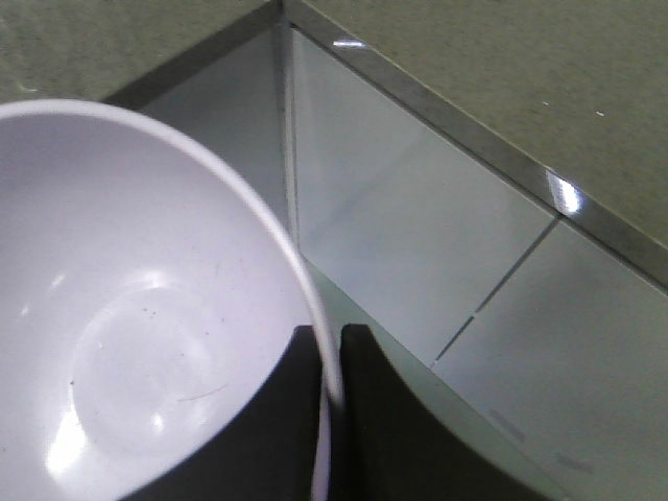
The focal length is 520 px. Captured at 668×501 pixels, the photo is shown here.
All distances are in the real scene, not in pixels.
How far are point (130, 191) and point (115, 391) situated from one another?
6.6 centimetres

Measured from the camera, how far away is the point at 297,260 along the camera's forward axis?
117 millimetres

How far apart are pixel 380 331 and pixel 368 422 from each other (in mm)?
1119

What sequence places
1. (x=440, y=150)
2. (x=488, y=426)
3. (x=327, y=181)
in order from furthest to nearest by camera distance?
1. (x=488, y=426)
2. (x=327, y=181)
3. (x=440, y=150)

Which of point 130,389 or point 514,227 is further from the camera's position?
point 514,227

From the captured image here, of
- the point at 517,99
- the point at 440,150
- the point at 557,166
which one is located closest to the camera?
the point at 557,166

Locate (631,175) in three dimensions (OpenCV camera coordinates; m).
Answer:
(0.262, -0.051, 0.455)

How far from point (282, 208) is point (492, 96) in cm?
55.9

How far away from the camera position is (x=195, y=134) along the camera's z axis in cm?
65.5

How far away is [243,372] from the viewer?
0.157m

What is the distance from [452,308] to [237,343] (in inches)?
28.58

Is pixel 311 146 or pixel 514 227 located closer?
pixel 514 227

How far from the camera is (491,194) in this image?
1.907 feet

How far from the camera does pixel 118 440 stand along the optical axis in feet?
0.540

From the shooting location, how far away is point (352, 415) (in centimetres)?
8.7

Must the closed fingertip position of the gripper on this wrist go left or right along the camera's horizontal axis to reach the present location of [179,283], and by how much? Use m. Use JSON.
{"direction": "left", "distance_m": 0.049}

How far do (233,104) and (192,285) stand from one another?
55.3 centimetres

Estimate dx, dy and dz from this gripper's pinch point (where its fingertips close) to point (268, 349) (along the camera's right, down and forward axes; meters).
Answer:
(-0.018, 0.004, 0.031)

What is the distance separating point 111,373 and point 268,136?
65.5 cm

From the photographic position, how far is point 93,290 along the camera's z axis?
0.557ft

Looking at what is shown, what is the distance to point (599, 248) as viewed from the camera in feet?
1.636

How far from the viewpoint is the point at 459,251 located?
71.8cm

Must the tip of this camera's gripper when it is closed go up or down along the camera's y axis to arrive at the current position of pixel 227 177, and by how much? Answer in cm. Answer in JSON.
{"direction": "up", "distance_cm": 4.4}

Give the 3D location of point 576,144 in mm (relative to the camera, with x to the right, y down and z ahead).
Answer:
(223, -82, 474)

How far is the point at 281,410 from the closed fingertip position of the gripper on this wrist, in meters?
0.041

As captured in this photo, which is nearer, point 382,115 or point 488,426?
point 382,115

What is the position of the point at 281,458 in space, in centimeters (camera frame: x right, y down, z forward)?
(-0.6, 2.9, 6.7)
